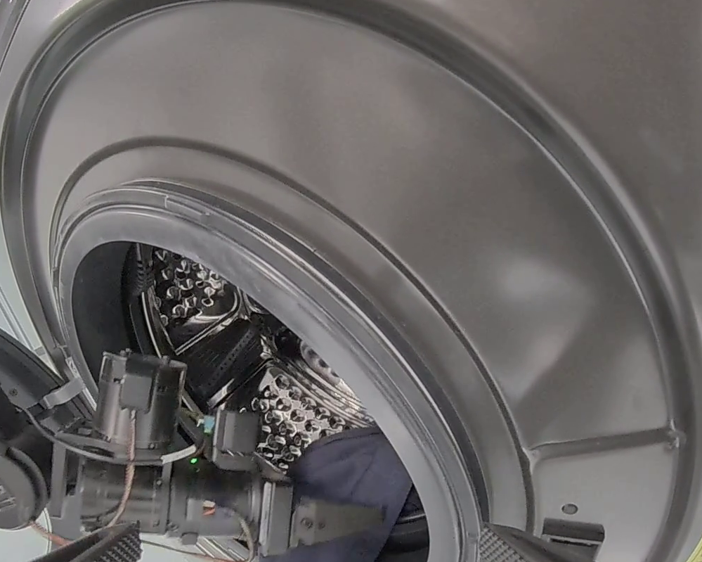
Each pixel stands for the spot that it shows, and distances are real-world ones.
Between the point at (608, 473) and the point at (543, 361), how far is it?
My estimate is 4.2 centimetres.
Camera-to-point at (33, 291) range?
The depth is 24.4 centimetres.
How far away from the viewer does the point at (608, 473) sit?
Roughly 8.4 centimetres.
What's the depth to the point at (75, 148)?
About 14.0 centimetres.
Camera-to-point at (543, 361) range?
That's 8.5 centimetres.
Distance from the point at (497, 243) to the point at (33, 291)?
Approximately 34.4 centimetres.
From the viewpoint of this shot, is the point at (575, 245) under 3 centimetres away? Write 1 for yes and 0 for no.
0
